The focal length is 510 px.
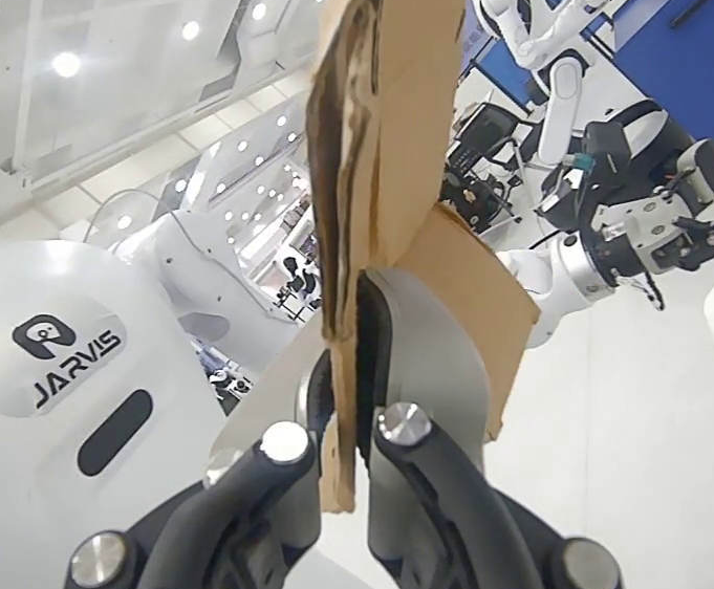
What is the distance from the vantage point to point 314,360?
4.23 inches

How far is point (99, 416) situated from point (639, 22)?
1.553m

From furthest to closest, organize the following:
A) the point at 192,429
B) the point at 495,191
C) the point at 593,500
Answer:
the point at 495,191
the point at 593,500
the point at 192,429

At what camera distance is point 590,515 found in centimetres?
151.1

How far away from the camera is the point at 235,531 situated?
0.074m

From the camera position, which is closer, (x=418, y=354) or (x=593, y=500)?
(x=418, y=354)

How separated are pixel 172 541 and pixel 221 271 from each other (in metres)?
0.474

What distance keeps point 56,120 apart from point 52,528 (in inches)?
222.00

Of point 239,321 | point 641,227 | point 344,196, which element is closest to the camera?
point 344,196

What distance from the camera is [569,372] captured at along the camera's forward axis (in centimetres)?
210.3

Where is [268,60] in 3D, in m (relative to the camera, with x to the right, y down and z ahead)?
(-1.057, -3.014, 6.532)

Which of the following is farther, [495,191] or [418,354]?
[495,191]

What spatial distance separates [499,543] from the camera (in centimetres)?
6.9

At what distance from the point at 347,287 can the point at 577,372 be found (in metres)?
2.183

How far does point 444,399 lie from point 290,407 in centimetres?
2.9

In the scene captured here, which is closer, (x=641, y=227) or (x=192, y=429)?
(x=192, y=429)

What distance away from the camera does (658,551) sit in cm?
128.3

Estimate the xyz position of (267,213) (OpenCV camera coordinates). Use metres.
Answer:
(-1.040, -1.024, 6.441)

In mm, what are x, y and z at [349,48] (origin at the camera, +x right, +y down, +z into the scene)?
(0, -41, 85)

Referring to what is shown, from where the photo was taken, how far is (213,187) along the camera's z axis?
6.245m

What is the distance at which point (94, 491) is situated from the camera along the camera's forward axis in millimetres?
303

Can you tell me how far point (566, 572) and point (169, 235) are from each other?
0.487m

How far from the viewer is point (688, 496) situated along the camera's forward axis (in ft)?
4.401
